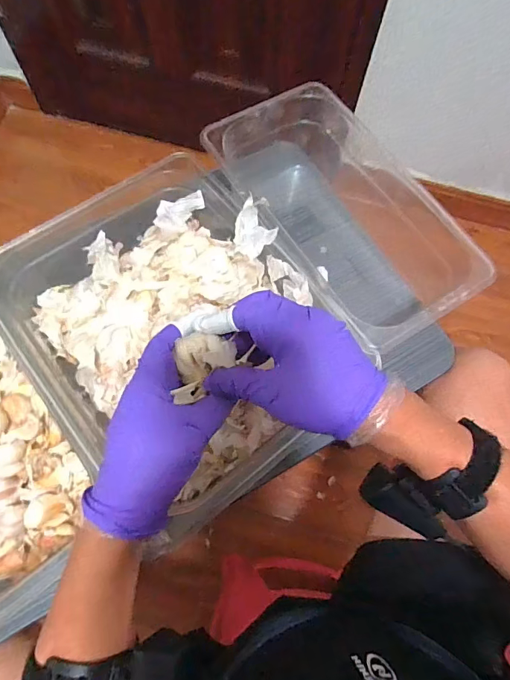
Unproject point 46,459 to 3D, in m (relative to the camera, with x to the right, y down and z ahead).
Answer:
(-0.195, 0.112, 0.391)

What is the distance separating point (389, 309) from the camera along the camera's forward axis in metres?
0.520

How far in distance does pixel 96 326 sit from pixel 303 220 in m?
0.307

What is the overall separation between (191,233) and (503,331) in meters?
0.883

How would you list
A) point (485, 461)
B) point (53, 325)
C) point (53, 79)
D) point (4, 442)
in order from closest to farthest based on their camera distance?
1. point (485, 461)
2. point (4, 442)
3. point (53, 325)
4. point (53, 79)

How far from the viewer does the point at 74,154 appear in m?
1.209

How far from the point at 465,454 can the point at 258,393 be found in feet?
0.502

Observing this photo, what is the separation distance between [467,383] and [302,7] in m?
0.760

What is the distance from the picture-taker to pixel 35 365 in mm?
368

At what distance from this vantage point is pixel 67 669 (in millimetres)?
253

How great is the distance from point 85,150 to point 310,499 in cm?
111.5

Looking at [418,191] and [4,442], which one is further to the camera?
[418,191]

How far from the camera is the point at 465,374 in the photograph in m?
0.482

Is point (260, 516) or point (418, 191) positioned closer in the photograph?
point (418, 191)

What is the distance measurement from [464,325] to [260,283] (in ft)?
2.505

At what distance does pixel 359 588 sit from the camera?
1.689 feet

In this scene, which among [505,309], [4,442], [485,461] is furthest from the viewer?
[505,309]

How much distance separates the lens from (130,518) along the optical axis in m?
0.266

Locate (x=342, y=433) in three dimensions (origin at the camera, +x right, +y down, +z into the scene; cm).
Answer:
(6.4, 6.8, 30.4)

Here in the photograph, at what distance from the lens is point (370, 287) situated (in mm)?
528

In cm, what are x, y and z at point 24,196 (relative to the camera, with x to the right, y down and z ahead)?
(-63.8, -39.5, 116.7)

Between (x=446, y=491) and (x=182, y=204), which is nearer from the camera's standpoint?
(x=446, y=491)

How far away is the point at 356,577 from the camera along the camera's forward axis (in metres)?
0.521
